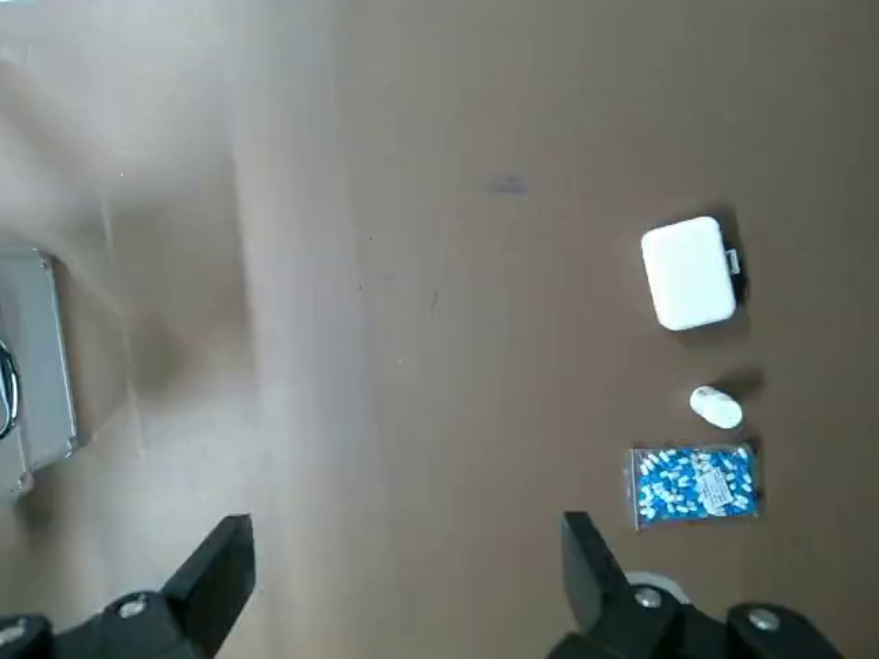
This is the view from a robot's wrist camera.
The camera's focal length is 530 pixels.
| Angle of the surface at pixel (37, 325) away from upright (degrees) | 3 |
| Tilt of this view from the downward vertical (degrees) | 9 |
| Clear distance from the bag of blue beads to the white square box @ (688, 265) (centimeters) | 13.4 |
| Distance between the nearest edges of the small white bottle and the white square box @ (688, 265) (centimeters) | 7.2 |
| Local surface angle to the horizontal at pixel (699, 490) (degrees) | 2 |
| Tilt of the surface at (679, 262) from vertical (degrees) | 84 |
